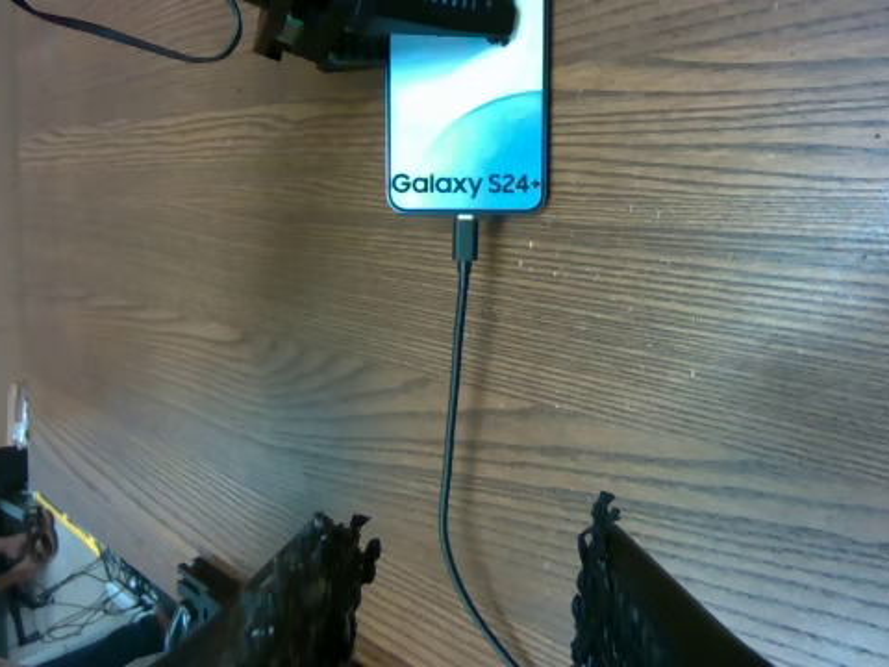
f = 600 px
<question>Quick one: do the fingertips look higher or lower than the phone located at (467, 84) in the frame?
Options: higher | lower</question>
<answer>lower</answer>
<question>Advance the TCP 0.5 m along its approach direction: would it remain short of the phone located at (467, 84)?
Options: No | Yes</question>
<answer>No</answer>
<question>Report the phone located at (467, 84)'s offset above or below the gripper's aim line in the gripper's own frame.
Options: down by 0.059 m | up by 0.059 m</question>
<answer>up by 0.059 m</answer>
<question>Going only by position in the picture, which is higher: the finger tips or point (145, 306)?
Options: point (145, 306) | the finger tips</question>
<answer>point (145, 306)</answer>
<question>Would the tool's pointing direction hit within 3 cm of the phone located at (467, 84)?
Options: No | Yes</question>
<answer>No</answer>
